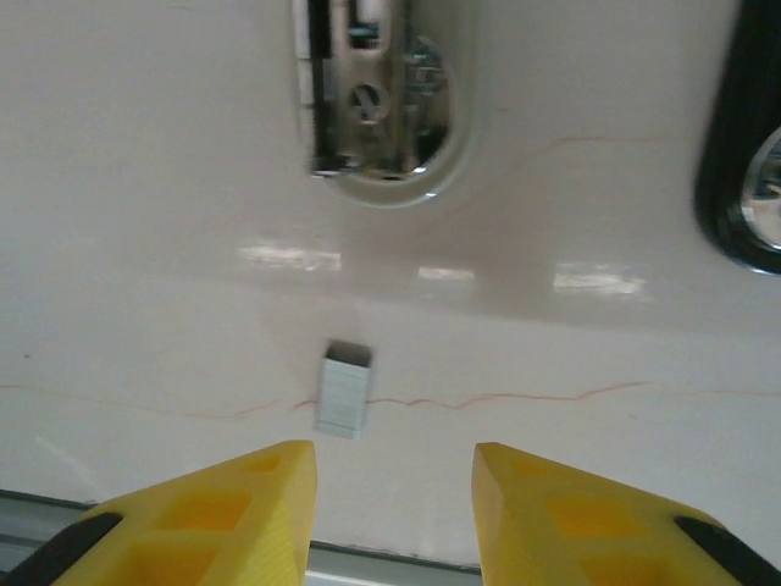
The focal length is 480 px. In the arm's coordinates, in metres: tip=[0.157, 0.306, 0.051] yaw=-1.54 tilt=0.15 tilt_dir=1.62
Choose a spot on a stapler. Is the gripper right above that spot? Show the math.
Stapler: pixel (372, 109)
Going straight down, the gripper lands at: (415, 355)
Gap right in the image ≈ -0.004 m
Gap up in the image ≈ 0.065 m
Image right, in the arm's axes = (cos(yaw), sin(yaw)) = (cos(-1.54), sin(-1.54)) = (0.031, -1.000)
Image up, in the arm's axes = (-sin(yaw), cos(yaw)) = (1.000, 0.031)
Move = gap right × image right + gap up × image up = -0.004 × (0.031, -1.000) + 0.065 × (1.000, 0.031) = (0.065, 0.006) m
Target = tip + move = (0.157, 0.306) + (0.065, 0.006) = (0.222, 0.312) m
Distance to move = √(0.065² + 0.006²) = 0.065 m
Lined up (within 0.02 m)? 0.065 ≥ 0.02, so no
